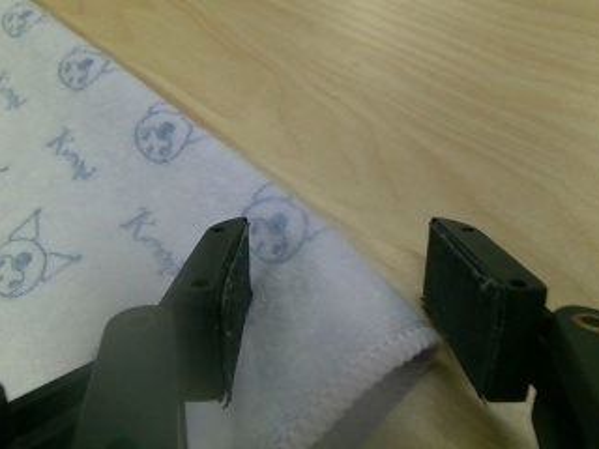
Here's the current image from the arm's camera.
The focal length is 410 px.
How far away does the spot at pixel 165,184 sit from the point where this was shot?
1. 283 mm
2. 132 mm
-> 2
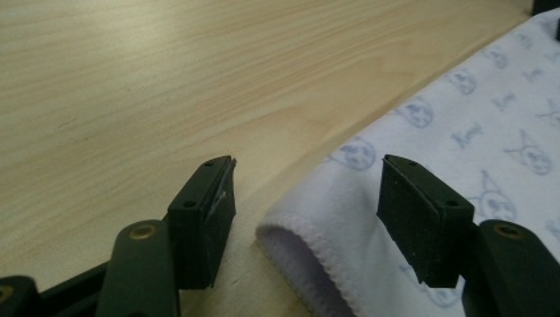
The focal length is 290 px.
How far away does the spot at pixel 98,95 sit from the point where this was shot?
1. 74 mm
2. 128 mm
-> 2
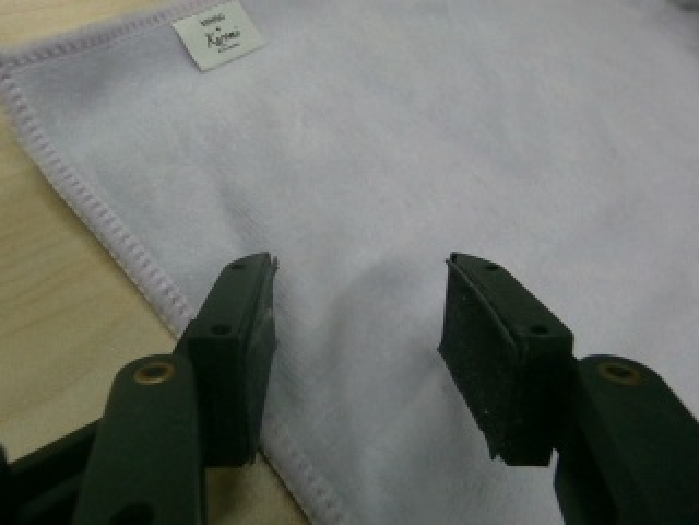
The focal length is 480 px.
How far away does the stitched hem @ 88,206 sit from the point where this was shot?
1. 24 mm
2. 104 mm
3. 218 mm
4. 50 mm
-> 2
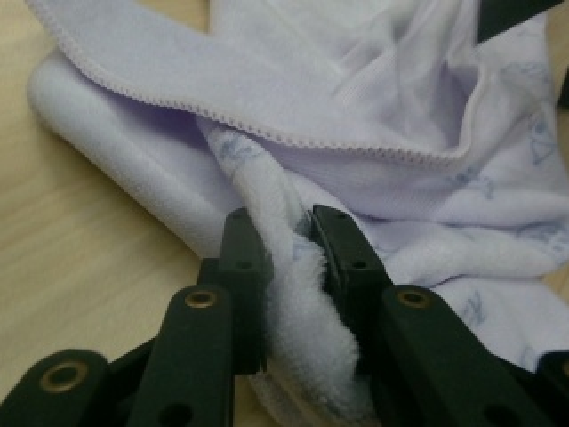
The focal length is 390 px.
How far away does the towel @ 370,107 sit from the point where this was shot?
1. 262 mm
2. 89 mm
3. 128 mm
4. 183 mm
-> 4
